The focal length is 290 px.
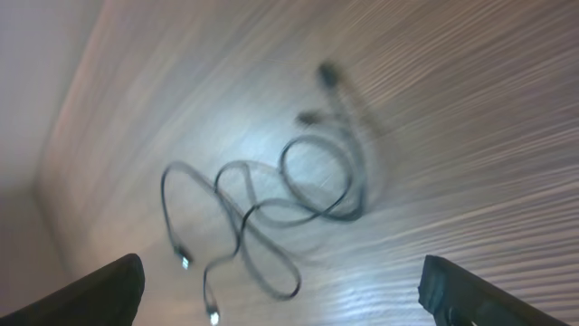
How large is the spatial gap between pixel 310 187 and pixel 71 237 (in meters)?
0.851

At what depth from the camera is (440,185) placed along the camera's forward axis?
0.259m

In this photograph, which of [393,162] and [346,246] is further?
[346,246]

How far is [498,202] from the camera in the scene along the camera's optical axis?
9.33 inches

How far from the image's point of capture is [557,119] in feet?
0.673

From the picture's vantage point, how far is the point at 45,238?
0.937 metres

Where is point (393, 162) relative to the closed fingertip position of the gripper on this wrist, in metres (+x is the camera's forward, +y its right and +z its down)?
(0.182, 0.101, -0.035)

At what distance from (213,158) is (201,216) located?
108mm

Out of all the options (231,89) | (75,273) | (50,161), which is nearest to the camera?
(231,89)

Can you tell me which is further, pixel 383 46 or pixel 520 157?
pixel 383 46

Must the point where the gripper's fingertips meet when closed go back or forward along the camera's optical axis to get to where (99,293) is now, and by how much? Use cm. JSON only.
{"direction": "back", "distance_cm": 2.4}

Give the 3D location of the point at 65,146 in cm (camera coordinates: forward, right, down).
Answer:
(70.7, -53.8, -3.9)

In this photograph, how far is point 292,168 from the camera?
34.5 centimetres

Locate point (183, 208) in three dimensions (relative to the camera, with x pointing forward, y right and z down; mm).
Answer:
(489, -173, 77)

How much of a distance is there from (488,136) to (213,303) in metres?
0.477

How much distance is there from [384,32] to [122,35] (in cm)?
42.1

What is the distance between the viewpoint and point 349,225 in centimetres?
31.9

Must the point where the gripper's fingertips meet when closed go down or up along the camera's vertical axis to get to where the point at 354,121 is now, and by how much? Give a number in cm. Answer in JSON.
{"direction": "up", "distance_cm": 7.5}

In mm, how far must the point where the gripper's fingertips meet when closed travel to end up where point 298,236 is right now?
275

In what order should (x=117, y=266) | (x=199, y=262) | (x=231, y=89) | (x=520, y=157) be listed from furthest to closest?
(x=199, y=262) → (x=231, y=89) → (x=520, y=157) → (x=117, y=266)

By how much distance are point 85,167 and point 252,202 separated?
0.504 meters

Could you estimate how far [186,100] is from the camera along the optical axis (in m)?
0.420

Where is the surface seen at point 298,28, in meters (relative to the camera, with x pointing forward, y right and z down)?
(0.298, 0.013, -0.136)

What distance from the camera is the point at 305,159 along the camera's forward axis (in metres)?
0.332

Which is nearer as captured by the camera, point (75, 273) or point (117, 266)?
point (117, 266)

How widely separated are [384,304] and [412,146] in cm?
17.8

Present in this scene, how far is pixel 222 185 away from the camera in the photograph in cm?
42.0
